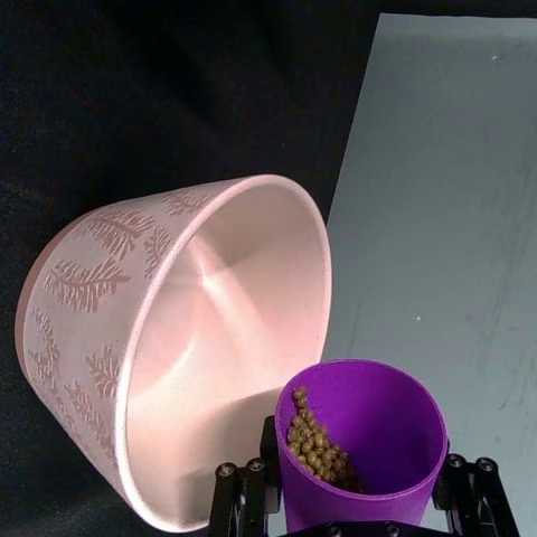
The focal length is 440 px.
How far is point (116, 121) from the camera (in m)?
0.189
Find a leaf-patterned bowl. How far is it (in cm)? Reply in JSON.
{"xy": [173, 307], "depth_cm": 21.9}
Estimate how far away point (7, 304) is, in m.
0.154
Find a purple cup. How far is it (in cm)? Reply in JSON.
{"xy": [378, 413], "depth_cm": 15.9}
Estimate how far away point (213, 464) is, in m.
0.186
